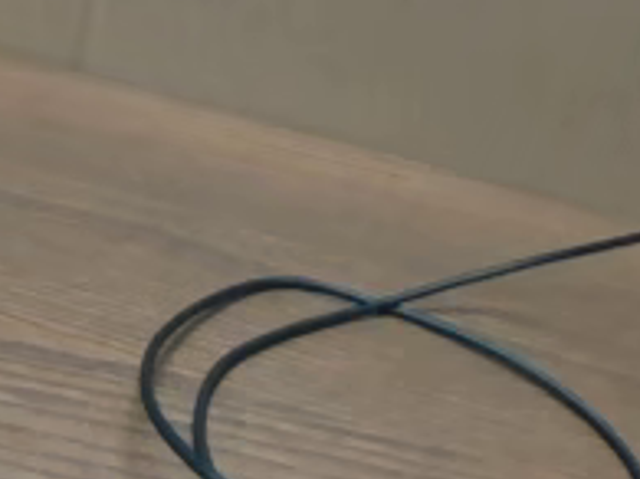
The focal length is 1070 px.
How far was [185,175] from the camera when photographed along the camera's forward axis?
1.818 ft

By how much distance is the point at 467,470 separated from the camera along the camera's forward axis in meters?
0.413

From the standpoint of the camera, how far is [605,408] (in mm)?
470

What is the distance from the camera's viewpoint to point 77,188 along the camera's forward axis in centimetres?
51.7

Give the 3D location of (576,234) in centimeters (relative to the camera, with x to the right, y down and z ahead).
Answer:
(14.2, -0.4, 61.1)

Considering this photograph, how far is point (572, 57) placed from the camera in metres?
0.610

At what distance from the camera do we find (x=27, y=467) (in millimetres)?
355

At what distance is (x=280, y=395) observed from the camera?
42.2 cm

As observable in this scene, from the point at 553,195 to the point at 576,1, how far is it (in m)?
0.117

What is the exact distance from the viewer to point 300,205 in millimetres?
560

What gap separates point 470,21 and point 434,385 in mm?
242

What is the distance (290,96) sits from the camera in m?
0.634

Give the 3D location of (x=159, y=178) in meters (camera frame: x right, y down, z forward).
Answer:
(-0.084, -0.032, 0.547)

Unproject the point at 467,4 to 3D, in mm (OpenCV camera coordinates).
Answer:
(83, -133, 601)

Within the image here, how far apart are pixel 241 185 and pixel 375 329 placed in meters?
0.127

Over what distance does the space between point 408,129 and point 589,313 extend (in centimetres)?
16.2

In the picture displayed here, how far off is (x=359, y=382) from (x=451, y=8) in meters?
0.255

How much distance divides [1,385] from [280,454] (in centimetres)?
10.3
